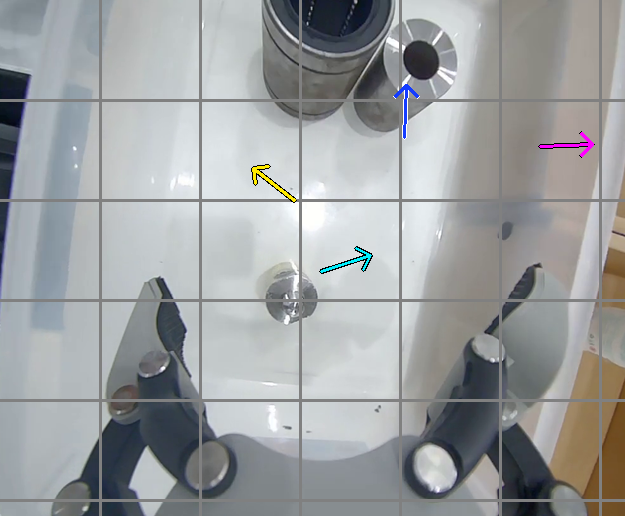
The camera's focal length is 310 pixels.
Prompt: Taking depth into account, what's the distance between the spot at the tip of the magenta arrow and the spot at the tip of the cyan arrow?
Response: Estimated: 126 millimetres.

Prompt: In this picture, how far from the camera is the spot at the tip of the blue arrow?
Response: Its depth is about 137 millimetres.

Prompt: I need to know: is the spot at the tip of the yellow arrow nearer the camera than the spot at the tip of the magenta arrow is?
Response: no

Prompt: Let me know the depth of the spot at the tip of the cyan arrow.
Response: About 198 millimetres from the camera.

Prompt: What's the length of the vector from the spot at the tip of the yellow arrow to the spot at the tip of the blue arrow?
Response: Straight line: 96 millimetres.

